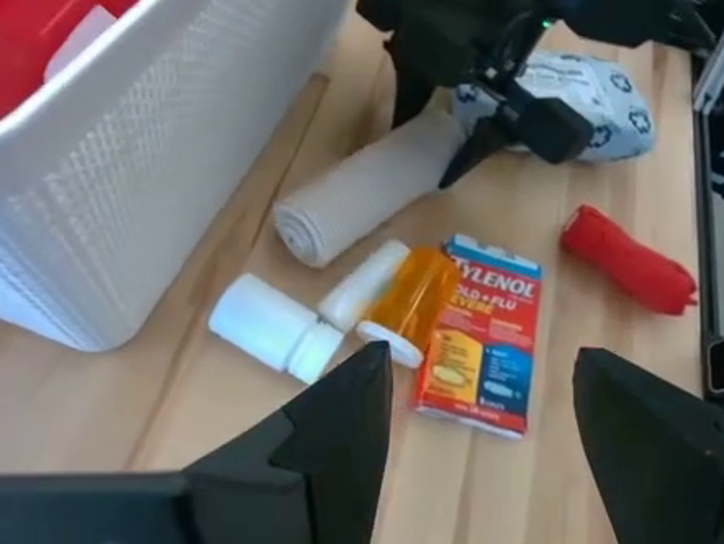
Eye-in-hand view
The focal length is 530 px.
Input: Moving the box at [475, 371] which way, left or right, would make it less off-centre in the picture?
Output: left
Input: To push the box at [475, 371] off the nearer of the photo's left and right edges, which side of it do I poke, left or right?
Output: left
